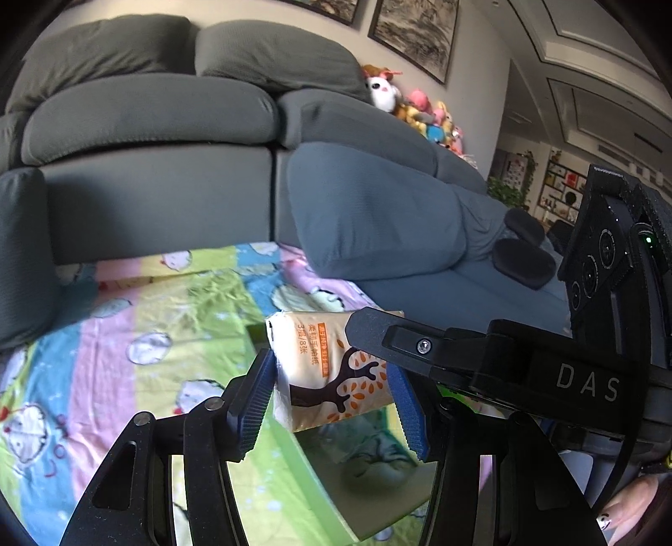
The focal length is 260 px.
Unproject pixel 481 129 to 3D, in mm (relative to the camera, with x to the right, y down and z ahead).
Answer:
(1052, -1127, 1369)

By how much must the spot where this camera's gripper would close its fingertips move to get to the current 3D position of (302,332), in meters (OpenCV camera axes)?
(-0.014, -0.014, -0.015)

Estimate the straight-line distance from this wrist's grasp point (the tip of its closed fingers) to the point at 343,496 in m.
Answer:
0.178

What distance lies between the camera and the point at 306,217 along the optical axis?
1.850 feet

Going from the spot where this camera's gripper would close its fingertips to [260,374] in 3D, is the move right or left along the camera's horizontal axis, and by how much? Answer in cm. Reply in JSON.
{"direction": "left", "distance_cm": 2.8}

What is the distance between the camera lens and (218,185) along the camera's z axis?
0.548 meters

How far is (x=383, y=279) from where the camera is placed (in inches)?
26.79

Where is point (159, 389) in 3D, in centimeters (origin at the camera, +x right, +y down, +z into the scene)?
(-22.2, 13.0, 25.9)

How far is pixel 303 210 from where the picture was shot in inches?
22.21

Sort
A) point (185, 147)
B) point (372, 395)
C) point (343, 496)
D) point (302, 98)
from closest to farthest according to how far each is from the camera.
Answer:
point (372, 395)
point (343, 496)
point (185, 147)
point (302, 98)

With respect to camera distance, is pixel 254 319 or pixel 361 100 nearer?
pixel 254 319

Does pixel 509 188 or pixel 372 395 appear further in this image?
pixel 509 188

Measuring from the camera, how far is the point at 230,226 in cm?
59.5

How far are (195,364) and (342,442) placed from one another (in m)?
0.229

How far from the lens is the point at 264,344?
321mm

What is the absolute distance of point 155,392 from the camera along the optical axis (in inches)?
9.95

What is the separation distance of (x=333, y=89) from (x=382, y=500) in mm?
928

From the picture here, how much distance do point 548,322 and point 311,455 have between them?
38.00 inches

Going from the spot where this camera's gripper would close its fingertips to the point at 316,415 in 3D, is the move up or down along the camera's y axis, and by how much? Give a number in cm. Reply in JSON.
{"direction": "down", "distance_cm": 2.6}

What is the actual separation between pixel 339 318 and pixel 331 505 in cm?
13.9

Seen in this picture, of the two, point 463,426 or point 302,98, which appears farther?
point 302,98

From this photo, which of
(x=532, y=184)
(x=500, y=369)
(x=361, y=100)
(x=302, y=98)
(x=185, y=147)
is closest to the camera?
(x=500, y=369)

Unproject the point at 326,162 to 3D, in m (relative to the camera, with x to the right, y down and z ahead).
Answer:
(-0.014, -0.284, 0.542)

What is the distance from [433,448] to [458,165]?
4.383 feet

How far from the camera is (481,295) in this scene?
766 millimetres

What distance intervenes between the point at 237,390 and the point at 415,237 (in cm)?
69.1

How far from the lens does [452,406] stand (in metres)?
0.074
